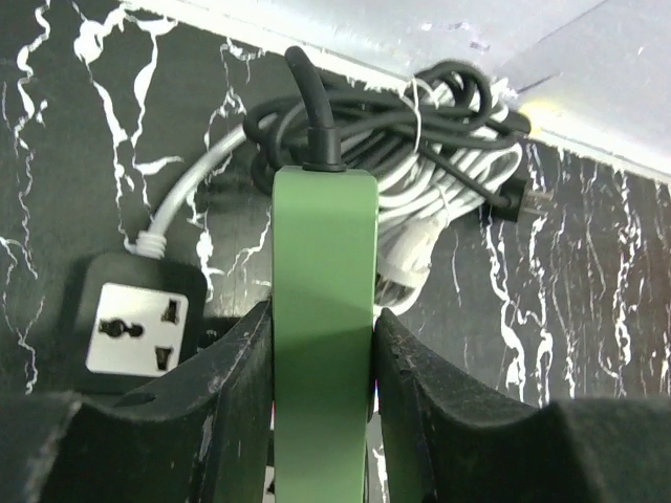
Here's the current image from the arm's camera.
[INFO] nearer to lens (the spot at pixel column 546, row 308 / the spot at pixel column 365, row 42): The spot at pixel column 365, row 42
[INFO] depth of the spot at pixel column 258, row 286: 25 centimetres
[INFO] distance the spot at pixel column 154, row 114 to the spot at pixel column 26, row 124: 6 centimetres
